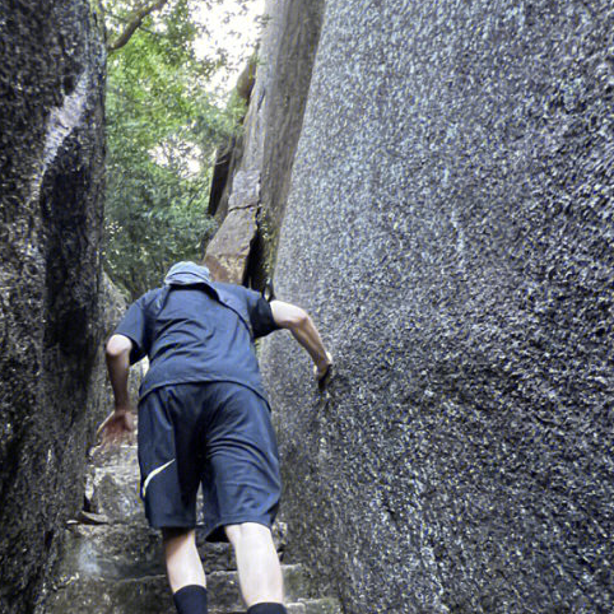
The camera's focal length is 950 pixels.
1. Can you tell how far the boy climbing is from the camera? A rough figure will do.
Around 2.6m
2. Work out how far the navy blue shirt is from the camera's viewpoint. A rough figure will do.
Around 2.9m
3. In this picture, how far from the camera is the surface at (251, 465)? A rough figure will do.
Around 2.6m
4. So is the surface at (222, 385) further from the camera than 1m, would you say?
Yes
